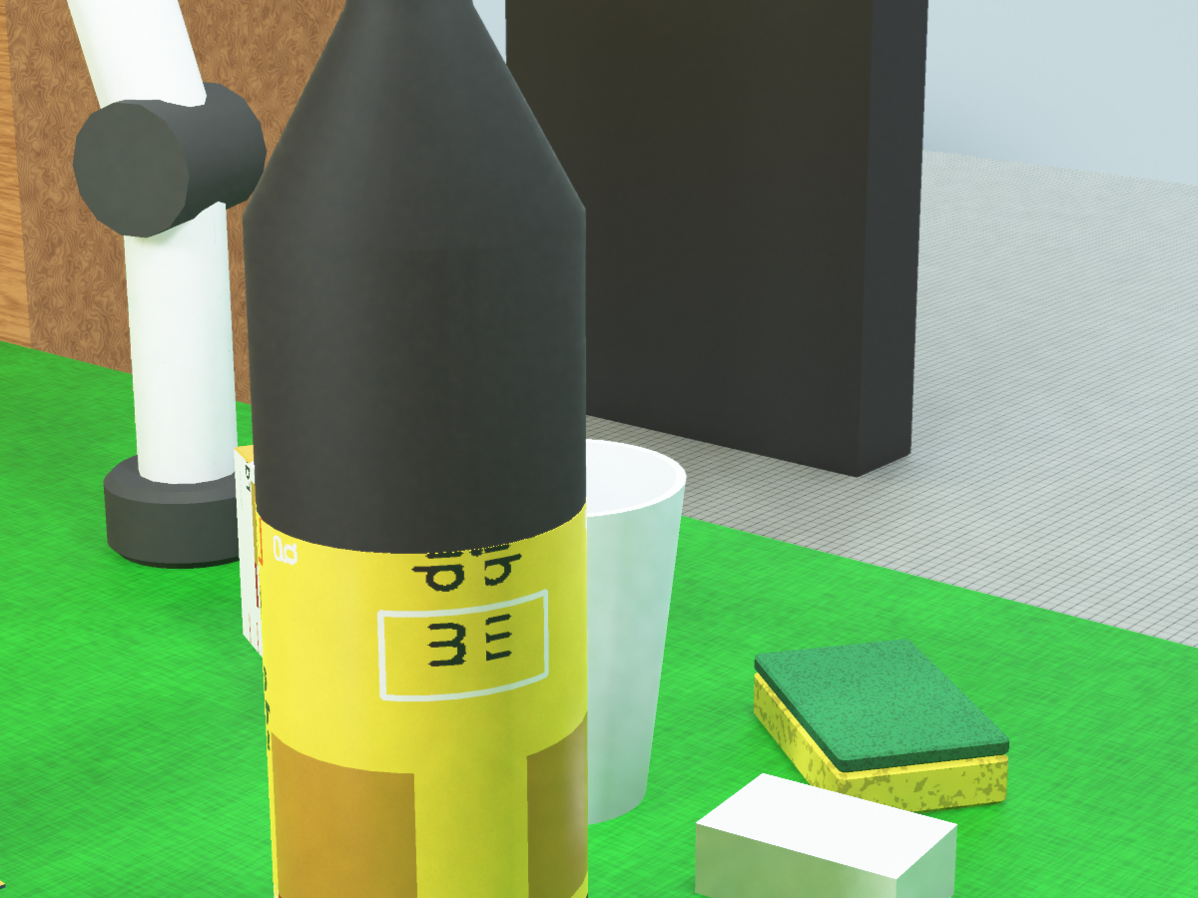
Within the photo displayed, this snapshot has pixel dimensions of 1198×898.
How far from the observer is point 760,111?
3.340m

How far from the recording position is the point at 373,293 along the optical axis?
1.887 feet

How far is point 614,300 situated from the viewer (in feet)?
11.785

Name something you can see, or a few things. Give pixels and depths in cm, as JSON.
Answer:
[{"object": "block", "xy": [820, 846], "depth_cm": 72.8}]

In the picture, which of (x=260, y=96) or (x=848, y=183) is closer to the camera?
(x=260, y=96)

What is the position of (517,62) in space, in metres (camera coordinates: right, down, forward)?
(-0.123, -0.584, 3.604)

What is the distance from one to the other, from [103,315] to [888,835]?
131.7 centimetres

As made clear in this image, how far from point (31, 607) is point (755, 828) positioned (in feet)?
1.252

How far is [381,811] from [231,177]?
1.490 feet

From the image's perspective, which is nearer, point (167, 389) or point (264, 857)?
point (264, 857)

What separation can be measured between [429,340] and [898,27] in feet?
9.045

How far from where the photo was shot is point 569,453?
24.12 inches

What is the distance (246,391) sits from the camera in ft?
6.807

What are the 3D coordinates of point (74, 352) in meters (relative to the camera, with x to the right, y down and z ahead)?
(-0.422, -0.077, 1.919)

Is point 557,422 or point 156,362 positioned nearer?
point 557,422

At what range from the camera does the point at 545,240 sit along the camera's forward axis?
1.927 ft

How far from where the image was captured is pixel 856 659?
869 mm

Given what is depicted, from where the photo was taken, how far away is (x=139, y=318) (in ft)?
3.337
